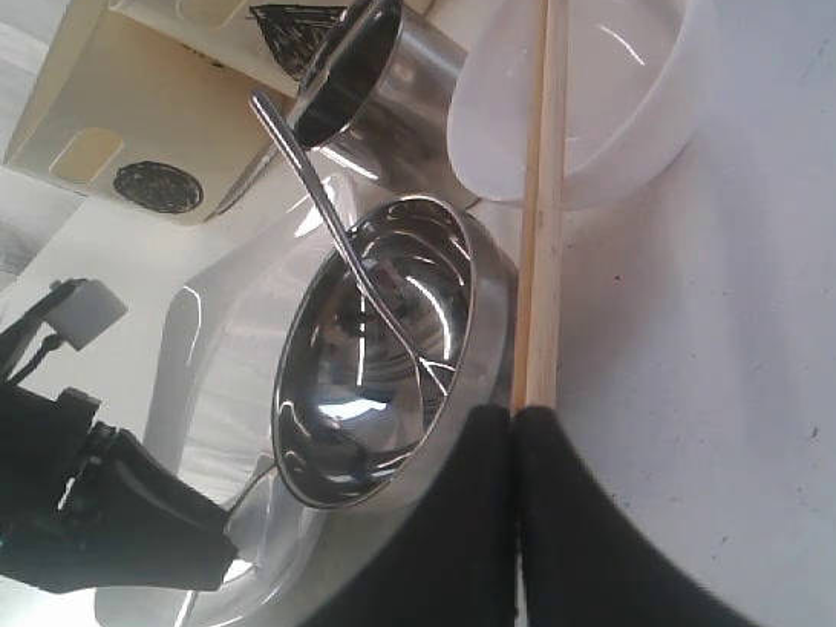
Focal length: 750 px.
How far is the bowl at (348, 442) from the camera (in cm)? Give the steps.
True size ≈ 13.8 cm
Opposite edges: (283, 478), (493, 242)
Size in the image = √((493 - 283)² + (478 - 242)²) = 316 px
Distance from the camera = focal length · true size / size in the image = 750 · 13.8 / 316 = 32.8 cm
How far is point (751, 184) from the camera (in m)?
0.296
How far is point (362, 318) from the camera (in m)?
0.389
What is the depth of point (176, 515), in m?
0.348
